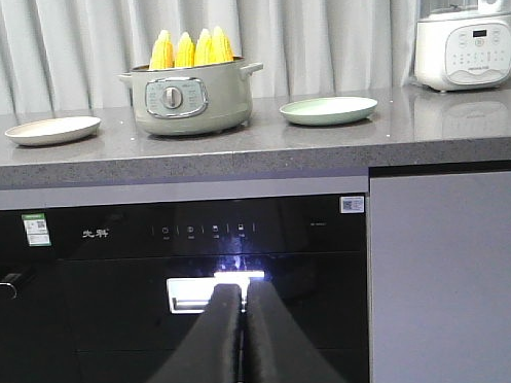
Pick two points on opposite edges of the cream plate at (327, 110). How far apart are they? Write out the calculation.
Actual span: about 17.5 cm
Endpoints: (283, 114), (374, 107)
Span in pixels = sqrt((374 - 283)^2 + (114 - 107)^2) = 91 px
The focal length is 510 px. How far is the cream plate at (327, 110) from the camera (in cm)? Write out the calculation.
Depth = focal length * actual span / span in pixels = 510 * 17.5 / 91 = 98.1 cm
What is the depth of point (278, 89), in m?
1.446
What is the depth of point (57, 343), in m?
1.051
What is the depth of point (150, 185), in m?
0.911
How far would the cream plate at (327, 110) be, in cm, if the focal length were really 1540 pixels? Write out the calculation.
Depth = focal length * actual span / span in pixels = 1540 * 17.5 / 91 = 296.2 cm
